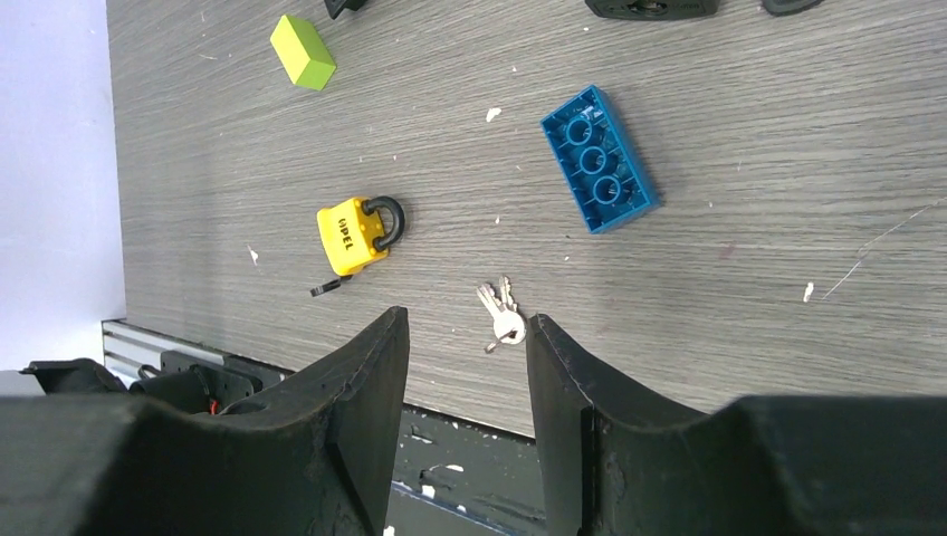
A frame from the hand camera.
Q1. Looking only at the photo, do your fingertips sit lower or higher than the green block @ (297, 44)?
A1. Lower

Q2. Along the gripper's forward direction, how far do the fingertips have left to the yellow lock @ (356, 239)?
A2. 14.0 centimeters

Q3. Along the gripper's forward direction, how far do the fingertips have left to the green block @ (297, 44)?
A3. 26.6 centimeters

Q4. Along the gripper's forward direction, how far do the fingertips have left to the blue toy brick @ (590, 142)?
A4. 11.3 centimeters

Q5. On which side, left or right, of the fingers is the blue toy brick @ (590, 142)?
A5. Right

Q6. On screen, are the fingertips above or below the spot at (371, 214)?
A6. Below

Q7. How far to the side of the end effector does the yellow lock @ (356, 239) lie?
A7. Left: 7.8 centimeters

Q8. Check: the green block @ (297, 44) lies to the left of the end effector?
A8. Yes

